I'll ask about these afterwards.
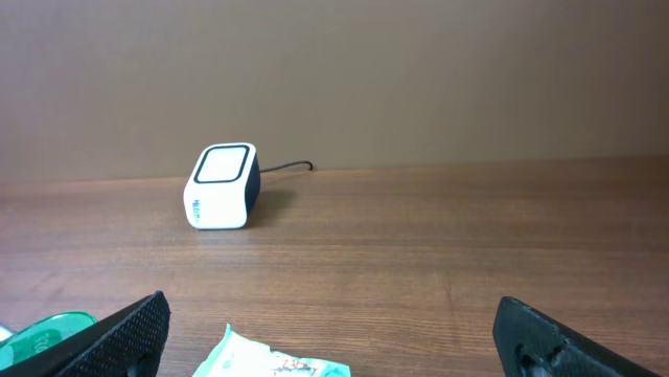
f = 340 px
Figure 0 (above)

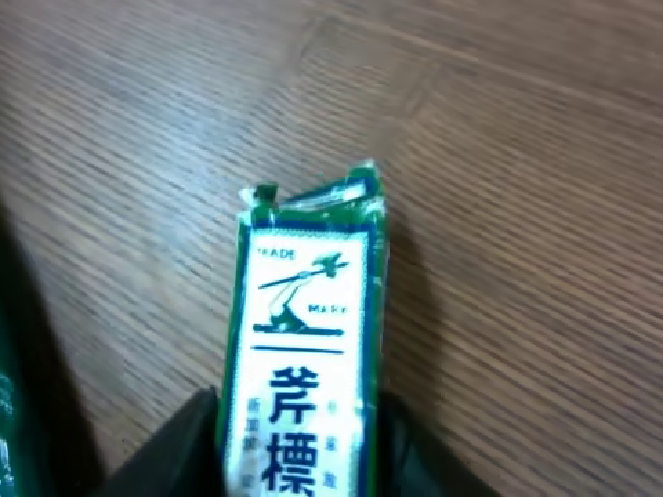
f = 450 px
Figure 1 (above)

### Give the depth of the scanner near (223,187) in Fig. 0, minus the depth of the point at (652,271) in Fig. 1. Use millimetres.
364

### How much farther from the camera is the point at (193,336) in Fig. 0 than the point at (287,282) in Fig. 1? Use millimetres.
239

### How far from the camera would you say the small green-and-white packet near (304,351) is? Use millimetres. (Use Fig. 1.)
78

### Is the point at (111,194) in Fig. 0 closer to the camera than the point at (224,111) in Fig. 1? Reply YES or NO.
NO

